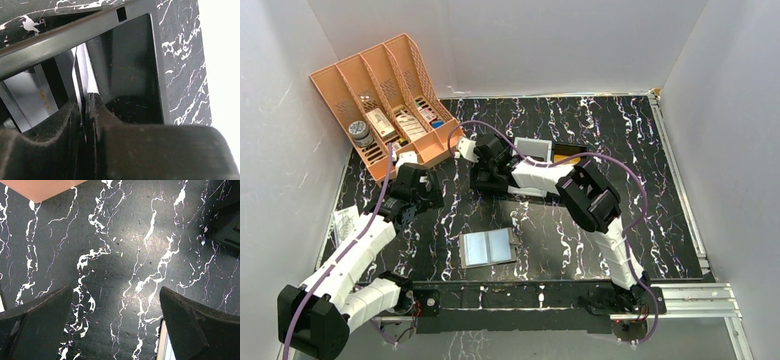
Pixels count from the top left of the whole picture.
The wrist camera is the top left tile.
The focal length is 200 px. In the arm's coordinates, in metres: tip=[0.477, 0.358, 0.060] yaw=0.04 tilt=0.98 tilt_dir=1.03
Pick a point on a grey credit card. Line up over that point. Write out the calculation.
Grey credit card: at (27, 92)
Going straight down, the gripper lands at: (56, 87)
Error right in the picture ≈ -0.030 m
Error up in the picture ≈ 0.001 m
Picture right, in the arm's axes = (cos(yaw), sin(yaw)) = (cos(0.04), sin(0.04)) = (0.999, 0.040)
Picture up, in the arm's axes = (-sin(yaw), cos(yaw)) = (-0.040, 0.999)
Move = error right × picture right + error up × picture up = -0.030 × (0.999, 0.040) + 0.001 × (-0.040, 0.999) = (-0.030, 0.000) m
New position = tip + move = (0.477, 0.358) + (-0.030, 0.000) = (0.447, 0.358) m
Distance to move = √((-0.030)² + 0.000²) = 0.030 m
Already lined up (within 0.02 m)? 0.030 ≥ 0.02, so no
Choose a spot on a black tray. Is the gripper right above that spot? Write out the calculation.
Black tray: at (84, 30)
Going straight down, the gripper lands at: (56, 87)
Error right in the picture ≈ -0.032 m (measured in the arm's xy plane; from this camera angle, the point appears right of the landing spot)
Error up in the picture ≈ 0.042 m
Picture right, in the arm's axes = (cos(yaw), sin(yaw)) = (cos(0.04), sin(0.04)) = (0.999, 0.040)
Picture up, in the arm's axes = (-sin(yaw), cos(yaw)) = (-0.040, 0.999)
Move = error right × picture right + error up × picture up = -0.032 × (0.999, 0.040) + 0.042 × (-0.040, 0.999) = (-0.034, 0.041) m
New position = tip + move = (0.477, 0.358) + (-0.034, 0.041) = (0.443, 0.399) m
Distance to move = √((-0.034)² + 0.041²) = 0.053 m
Lined up (within 0.02 m)? 0.053 ≥ 0.02, so no
